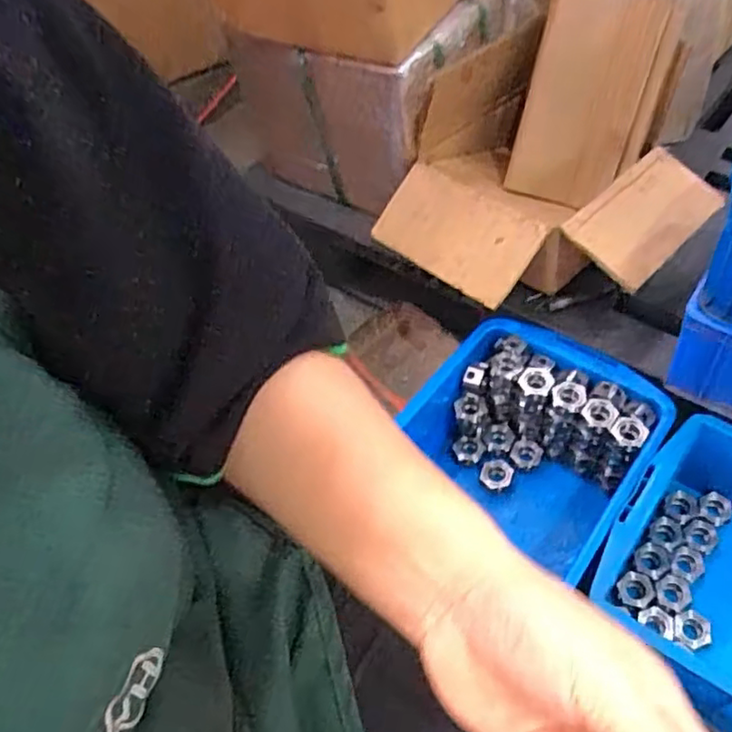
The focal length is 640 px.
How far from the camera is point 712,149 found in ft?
3.778

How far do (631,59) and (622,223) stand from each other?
0.296 metres

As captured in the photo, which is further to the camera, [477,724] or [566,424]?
[566,424]

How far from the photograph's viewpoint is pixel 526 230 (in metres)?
0.857

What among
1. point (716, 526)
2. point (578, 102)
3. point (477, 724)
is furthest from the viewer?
point (578, 102)

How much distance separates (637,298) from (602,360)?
0.386 ft

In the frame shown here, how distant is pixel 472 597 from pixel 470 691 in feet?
0.122

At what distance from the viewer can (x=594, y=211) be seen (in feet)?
2.720

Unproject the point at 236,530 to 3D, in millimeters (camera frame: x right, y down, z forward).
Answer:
(-74, 103, 412)

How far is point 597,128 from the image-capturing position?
103.3 cm

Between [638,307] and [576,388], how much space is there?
17.0 cm

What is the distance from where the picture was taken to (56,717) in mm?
219

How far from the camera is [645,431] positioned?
76.7 cm

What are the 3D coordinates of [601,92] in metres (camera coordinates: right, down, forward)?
(0.388, -0.436, 1.002)

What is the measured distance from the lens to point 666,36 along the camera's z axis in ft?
2.932

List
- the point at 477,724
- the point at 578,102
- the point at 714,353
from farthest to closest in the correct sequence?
the point at 578,102
the point at 714,353
the point at 477,724

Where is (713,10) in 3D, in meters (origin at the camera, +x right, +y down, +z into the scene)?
(0.612, -0.617, 1.057)

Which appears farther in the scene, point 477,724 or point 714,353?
point 714,353

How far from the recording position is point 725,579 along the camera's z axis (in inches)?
29.39

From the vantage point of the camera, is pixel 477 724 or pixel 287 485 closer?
pixel 477 724

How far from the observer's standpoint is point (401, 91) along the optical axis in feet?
2.987

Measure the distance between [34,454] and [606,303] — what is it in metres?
0.830

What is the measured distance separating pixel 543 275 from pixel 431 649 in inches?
29.74
